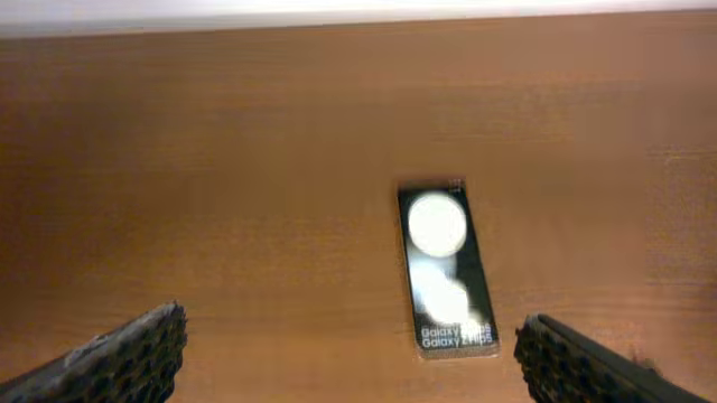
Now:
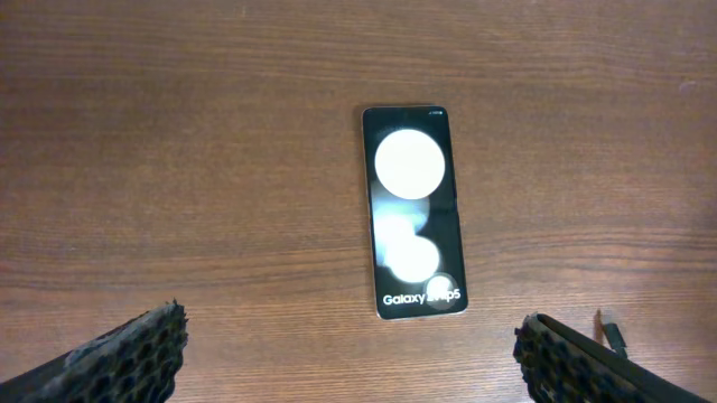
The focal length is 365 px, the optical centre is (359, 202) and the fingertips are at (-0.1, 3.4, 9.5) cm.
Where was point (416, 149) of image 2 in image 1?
[442, 212]
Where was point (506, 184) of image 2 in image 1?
[523, 241]
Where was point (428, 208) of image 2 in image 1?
[456, 261]
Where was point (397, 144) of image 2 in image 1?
[425, 210]
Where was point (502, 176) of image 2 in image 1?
[519, 234]
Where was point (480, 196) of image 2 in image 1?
[500, 251]
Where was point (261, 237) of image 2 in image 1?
[317, 290]
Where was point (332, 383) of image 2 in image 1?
out of view
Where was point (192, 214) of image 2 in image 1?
[264, 274]
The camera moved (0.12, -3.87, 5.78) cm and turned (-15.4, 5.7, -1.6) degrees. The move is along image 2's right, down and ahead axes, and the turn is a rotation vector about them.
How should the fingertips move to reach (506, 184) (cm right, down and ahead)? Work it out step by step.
Match in image 1: (523, 241)
Lens distortion: small
Without the rotation = (523, 241) rotated by (15.4, -5.7, 1.6) degrees = (482, 147)
Parallax in y = 147 - 184 = -37 px
Pixels from centre = 147 - 202 = -55 px
Depth = (focal length * move down - pixels from centre * move ahead) / parallax = (365 * (-3.87) - (-55) * 5.78) / (-37) = (-1412.55 - (-317.9)) / (-37) = -1094.65 / (-37) = 29.6 cm
Right of the camera = (x - centre x) * depth / focal length = (506 - 359) * 29.6 / 365 = 11.9 cm
Down from the camera = (y - centre y) * depth / focal length = (184 - 202) * 29.6 / 365 = -1.5 cm
From the fingertips = (right, down, depth) - fingertips = (11.9, -1.5, 29.6) - (-0.1, 3.4, 9.5) = (12.0, -4.9, 20.1) cm
Between the fingers? no
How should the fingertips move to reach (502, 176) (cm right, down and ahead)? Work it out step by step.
Match in image 1: (519, 234)
Lens distortion: small
Without the rotation = (519, 234) rotated by (15.4, -5.7, 1.6) degrees = (479, 140)
Parallax in y = 140 - 176 = -36 px
Pixels from centre = 140 - 202 = -62 px
Depth = (focal length * move down - pixels from centre * move ahead) / parallax = (365 * (-3.87) - (-62) * 5.78) / (-36) = (-1412.55 - (-358.36)) / (-36) = -1054.19 / (-36) = 29.3 cm
Right of the camera = (x - centre x) * depth / focal length = (502 - 359) * 29.3 / 365 = 11.5 cm
Down from the camera = (y - centre y) * depth / focal length = (176 - 202) * 29.3 / 365 = -2.1 cm
From the fingertips = (right, down, depth) - fingertips = (11.5, -2.1, 29.3) - (-0.1, 3.4, 9.5) = (11.6, -5.5, 19.8) cm
Between the fingers? no
